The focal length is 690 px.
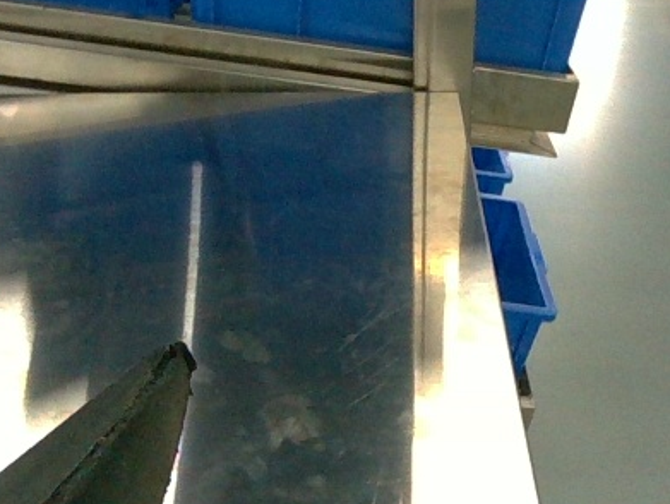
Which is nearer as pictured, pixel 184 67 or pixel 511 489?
pixel 511 489

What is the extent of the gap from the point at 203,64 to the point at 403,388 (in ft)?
1.73

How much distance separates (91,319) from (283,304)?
0.393 ft

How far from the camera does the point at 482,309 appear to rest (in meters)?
0.44

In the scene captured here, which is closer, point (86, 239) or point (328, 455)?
point (328, 455)

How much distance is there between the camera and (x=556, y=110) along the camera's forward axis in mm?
798

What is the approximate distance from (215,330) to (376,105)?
1.234ft

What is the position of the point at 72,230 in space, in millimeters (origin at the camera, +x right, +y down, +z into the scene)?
(-197, -17, 541)

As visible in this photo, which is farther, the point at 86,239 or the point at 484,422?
the point at 86,239

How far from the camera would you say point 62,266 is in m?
0.50

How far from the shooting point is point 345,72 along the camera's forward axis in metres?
0.79

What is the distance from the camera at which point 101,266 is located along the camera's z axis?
0.50 m

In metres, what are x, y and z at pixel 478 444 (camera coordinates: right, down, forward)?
(0.073, 0.098, 0.349)

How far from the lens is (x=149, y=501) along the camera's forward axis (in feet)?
0.32

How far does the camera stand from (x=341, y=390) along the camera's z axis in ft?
1.27

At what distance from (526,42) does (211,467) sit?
63.3 centimetres

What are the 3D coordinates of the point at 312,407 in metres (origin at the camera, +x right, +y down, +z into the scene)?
(-0.011, 0.083, 0.378)

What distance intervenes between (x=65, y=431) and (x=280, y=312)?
0.36 metres

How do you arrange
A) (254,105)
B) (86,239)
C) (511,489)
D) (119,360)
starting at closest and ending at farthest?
(511,489) < (119,360) < (86,239) < (254,105)

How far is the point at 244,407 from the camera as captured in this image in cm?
38.1

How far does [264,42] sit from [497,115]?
0.29 meters

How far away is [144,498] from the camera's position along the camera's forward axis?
0.10m

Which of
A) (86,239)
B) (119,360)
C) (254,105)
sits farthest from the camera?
(254,105)
